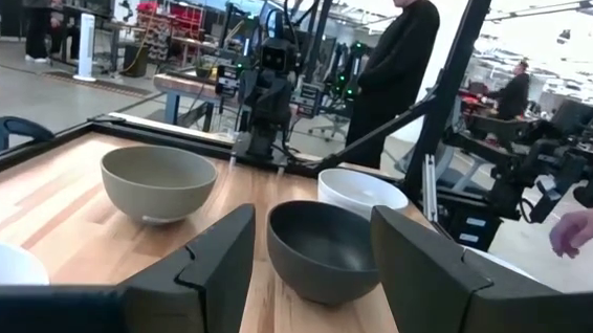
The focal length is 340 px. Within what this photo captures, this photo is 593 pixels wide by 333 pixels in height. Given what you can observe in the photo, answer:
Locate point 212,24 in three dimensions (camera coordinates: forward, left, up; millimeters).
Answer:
(4481, 1131, 1901)

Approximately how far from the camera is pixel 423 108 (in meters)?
0.742

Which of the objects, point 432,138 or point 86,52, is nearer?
point 432,138

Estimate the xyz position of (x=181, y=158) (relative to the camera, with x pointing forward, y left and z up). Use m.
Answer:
(0.532, 0.182, 0.013)

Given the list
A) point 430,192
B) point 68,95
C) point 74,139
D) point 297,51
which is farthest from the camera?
point 68,95

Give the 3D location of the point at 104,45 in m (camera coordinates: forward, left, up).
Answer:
(4.568, 2.656, 1.672)

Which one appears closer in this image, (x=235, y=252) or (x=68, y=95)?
(x=235, y=252)

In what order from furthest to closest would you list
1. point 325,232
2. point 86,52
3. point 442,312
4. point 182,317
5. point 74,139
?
point 86,52
point 74,139
point 325,232
point 442,312
point 182,317

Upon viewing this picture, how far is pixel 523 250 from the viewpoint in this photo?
2.926 m

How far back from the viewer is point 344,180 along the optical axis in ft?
2.078

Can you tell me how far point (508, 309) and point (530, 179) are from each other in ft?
2.942

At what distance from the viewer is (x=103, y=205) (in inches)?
18.21

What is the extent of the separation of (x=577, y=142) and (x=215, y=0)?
180.08 inches

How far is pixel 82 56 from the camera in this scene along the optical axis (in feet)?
14.198

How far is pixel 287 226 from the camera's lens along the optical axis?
1.448 feet

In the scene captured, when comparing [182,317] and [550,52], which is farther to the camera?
[550,52]

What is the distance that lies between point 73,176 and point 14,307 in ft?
1.915

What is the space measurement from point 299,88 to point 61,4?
16.871ft

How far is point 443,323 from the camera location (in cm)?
6.9

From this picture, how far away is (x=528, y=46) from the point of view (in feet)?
12.845

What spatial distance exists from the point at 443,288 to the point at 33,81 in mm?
5339

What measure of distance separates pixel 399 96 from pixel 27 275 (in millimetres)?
1721

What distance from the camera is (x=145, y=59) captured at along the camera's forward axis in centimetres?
462.6
